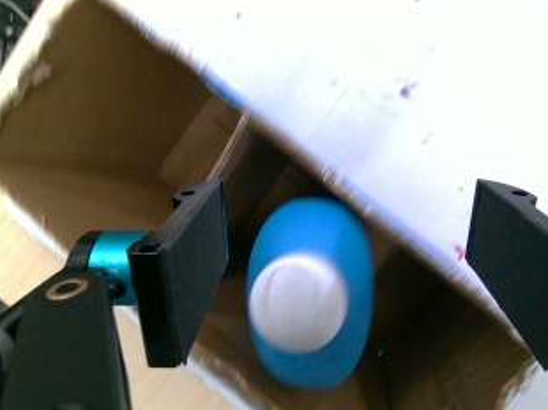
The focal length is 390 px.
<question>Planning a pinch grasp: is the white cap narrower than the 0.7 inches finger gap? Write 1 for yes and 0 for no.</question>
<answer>0</answer>
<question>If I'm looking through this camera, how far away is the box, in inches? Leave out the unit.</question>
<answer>10.0</answer>
